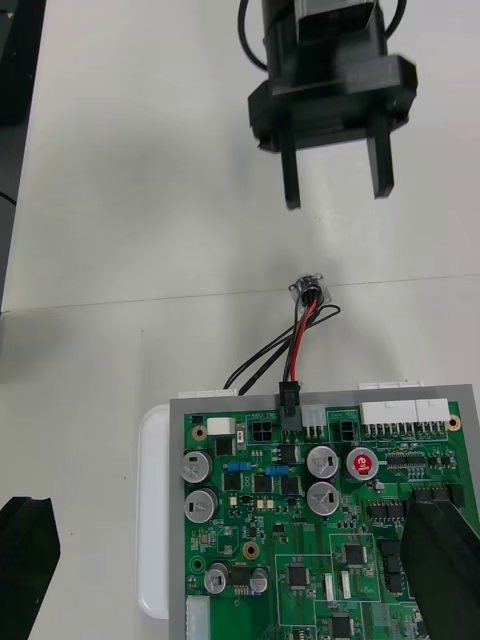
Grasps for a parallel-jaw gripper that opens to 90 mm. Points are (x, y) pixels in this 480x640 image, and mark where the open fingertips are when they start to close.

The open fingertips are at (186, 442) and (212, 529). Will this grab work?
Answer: Yes

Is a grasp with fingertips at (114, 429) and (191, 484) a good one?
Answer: No

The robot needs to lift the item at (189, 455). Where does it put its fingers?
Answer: [[169, 487], [233, 479]]

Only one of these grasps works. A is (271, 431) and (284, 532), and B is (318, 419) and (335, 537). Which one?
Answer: B

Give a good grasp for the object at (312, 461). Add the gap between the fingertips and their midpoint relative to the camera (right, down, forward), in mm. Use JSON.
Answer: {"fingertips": [[320, 422], [324, 534]], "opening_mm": 63, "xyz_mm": [52, 93, 232]}

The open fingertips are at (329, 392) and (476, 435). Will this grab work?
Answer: Yes

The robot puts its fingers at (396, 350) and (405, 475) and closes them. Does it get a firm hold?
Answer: Yes

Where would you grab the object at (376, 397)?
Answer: [[397, 362], [404, 462]]

